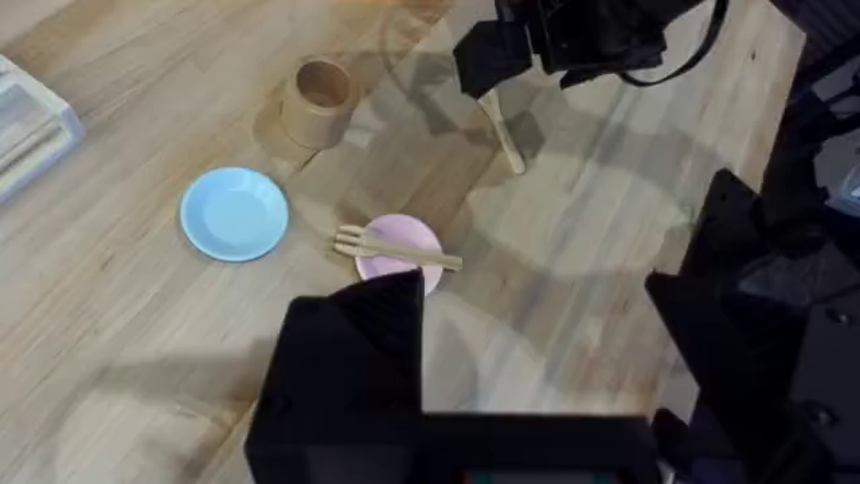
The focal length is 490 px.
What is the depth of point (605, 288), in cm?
50.3
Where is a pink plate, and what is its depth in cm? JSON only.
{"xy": [398, 227], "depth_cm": 43.4}
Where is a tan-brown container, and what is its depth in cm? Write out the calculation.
Position in the image: (320, 92)
Endpoints: (300, 144), (334, 62)
Span in pixels = √((334 − 300)² + (144 − 62)²) = 89 px
Real span ≈ 7.5 cm
Distance = focal length × real span ÷ span in pixels = 490 × 7.5 ÷ 89 = 41.3 cm
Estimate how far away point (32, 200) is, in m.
0.351
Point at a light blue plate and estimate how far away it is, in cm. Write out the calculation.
Position in the image: (234, 210)
Endpoints: (234, 168), (234, 261)
Span in pixels = 261 − 168 = 93 px
Real span ≈ 7.7 cm
Distance = focal length × real span ÷ span in pixels = 490 × 7.7 ÷ 93 = 40.6 cm
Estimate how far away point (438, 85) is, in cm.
51.0
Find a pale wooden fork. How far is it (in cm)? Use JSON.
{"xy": [356, 242], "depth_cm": 40.7}
